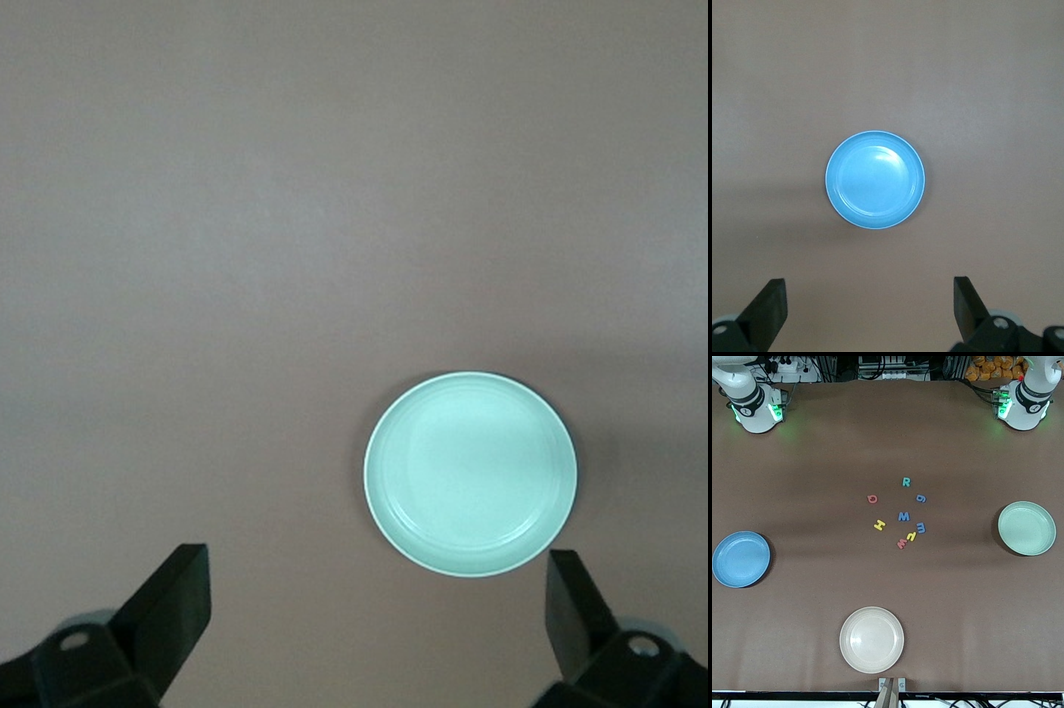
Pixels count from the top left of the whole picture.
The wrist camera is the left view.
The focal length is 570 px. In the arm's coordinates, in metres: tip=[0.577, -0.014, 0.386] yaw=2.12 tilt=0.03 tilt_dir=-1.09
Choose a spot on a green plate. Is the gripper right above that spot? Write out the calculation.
Green plate: at (471, 472)
Going straight down, the gripper lands at: (418, 393)
Gap right in the image: about 0.049 m
Gap up in the image: about -0.081 m
Image right, in the arm's axes = (cos(yaw), sin(yaw)) = (cos(2.12), sin(2.12)) = (-0.522, 0.853)
Image up, in the arm's axes = (-sin(yaw), cos(yaw)) = (-0.853, -0.522)
Move = gap right * image right + gap up * image up = 0.049 * (-0.522, 0.853) + (-0.081) * (-0.853, -0.522) = (0.044, 0.084) m
New position = tip + move = (0.577, -0.014) + (0.044, 0.084) = (0.621, 0.070) m
Length of the move = sqrt(0.044^2 + 0.084^2) = 0.095 m
Lined up (within 0.02 m)? 0.095 >= 0.02, so no
